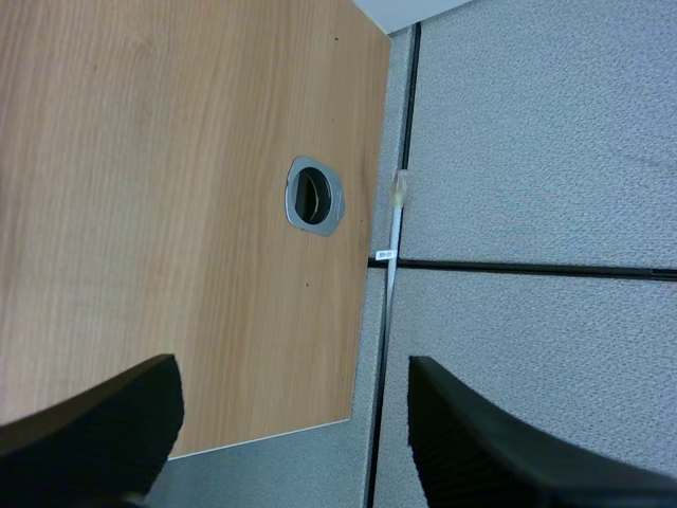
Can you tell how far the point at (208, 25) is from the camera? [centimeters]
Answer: 31.2 cm from the camera.
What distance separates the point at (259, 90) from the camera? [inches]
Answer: About 13.8 in from the camera.
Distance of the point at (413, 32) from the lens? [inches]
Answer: Looks like 18.6 in.
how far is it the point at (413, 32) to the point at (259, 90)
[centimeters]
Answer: Close to 23.0 cm.
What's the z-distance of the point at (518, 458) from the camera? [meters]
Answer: Its depth is about 0.061 m.
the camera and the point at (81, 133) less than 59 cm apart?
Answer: yep
